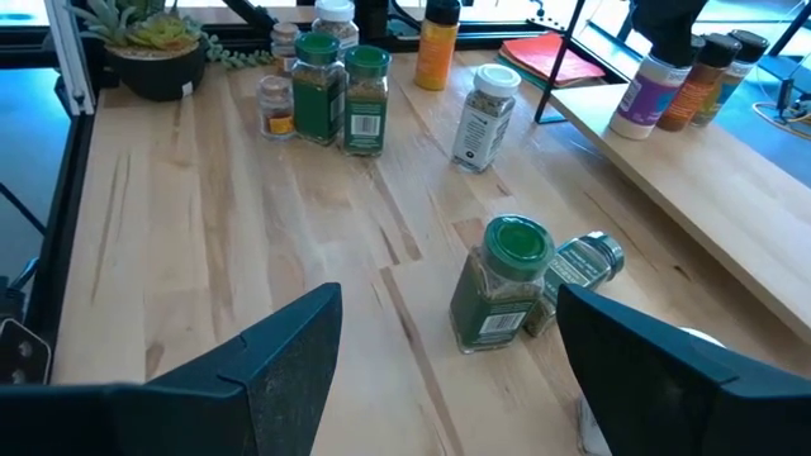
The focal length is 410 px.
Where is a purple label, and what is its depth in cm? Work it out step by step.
Position in the image: (649, 95)
Opposite edges: (636, 123), (655, 82)
Size in pixels = sqrt((655 - 636)**2 + (123 - 82)**2) = 45 px
Real size ~ 4.7 cm
Distance from the camera = focal length * real size / size in pixels = 410 * 4.7 / 45 = 42.8 cm
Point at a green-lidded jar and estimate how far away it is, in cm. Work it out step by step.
Position in the image: (499, 286)
Opposite edges: (461, 273), (537, 300)
Size in pixels = sqrt((537 - 461)**2 + (300 - 273)**2) = 81 px
Real size ~ 5.3 cm
Distance from the camera = focal length * real size / size in pixels = 410 * 5.3 / 81 = 26.8 cm
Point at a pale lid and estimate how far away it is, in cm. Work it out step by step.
Position in the image: (497, 80)
Opposite edges: (475, 73), (516, 87)
Size in pixels = sqrt((516 - 475)**2 + (87 - 73)**2) = 43 px
Real size ~ 4.2 cm
Distance from the camera = focal length * real size / size in pixels = 410 * 4.2 / 43 = 40.0 cm
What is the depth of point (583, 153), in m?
0.526
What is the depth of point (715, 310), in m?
0.377
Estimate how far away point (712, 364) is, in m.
0.063
